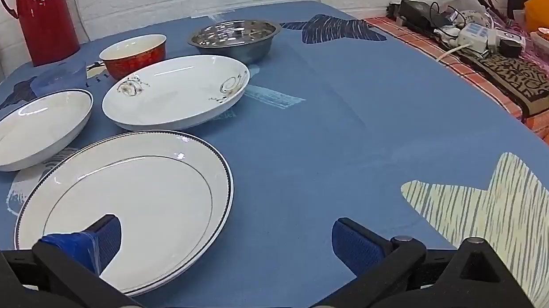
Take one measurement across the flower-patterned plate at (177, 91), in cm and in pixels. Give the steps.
Physical size: about 17.9 cm
Edges: (102, 109), (249, 79)
Size in the image = sqrt((249 - 102)^2 + (109 - 79)^2) = 150 px
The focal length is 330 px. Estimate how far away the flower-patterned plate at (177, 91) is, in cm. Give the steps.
Distance = focal length * physical size / size in the image = 330 * 17.9 / 150 = 39.4 cm
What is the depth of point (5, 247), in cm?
24.0
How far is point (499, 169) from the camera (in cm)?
23.1
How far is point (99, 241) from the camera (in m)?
0.11
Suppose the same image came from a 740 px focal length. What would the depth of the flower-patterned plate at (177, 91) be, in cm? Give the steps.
Distance = focal length * physical size / size in the image = 740 * 17.9 / 150 = 88.3 cm
